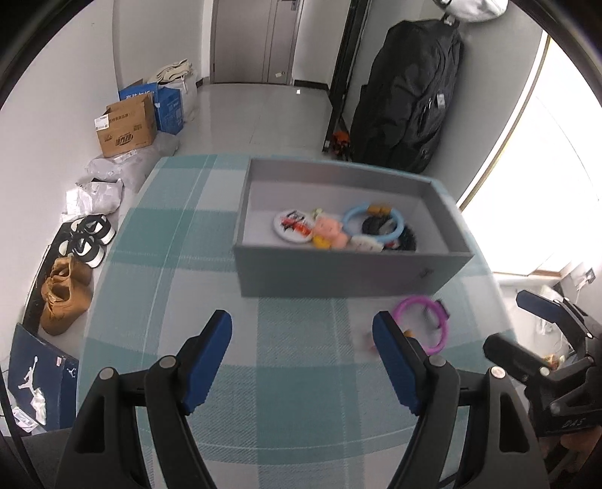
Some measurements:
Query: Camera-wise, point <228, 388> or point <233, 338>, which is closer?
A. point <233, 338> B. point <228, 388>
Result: B.
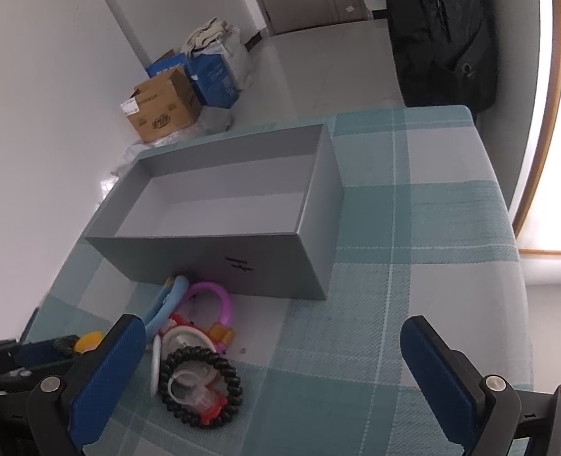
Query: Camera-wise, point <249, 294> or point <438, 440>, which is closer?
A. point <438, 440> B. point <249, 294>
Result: A.
